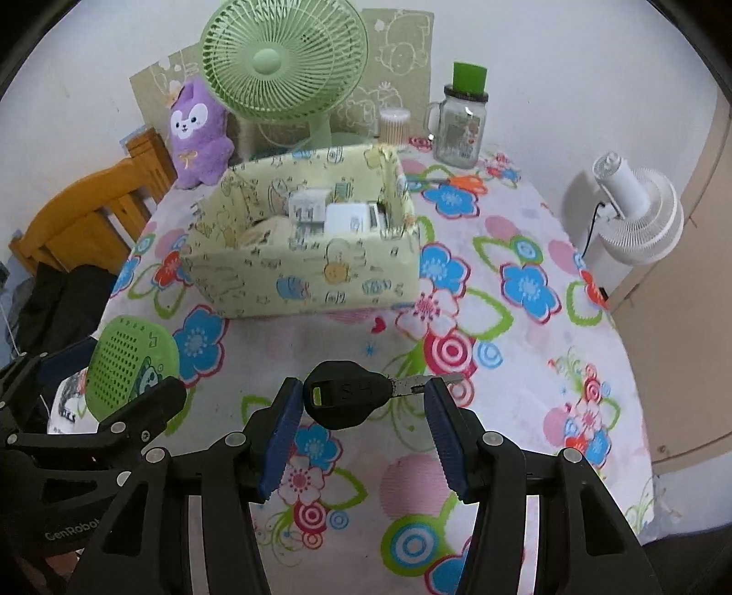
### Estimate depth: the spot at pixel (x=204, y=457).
Approximately 7 centimeters

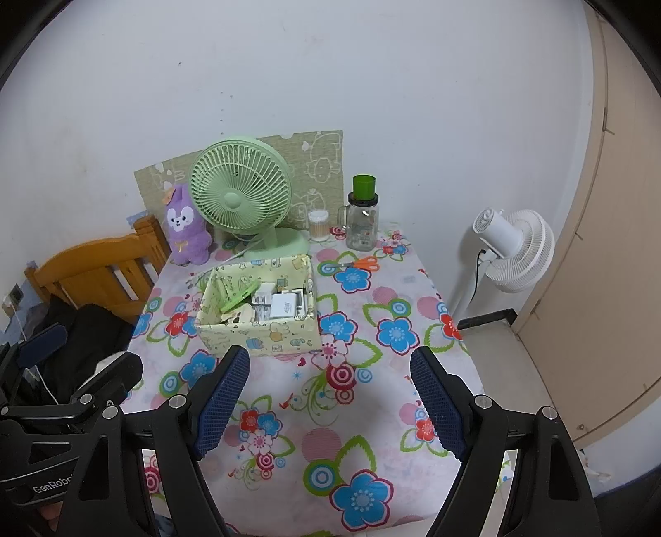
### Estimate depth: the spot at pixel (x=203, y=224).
Approximately 61 centimeters

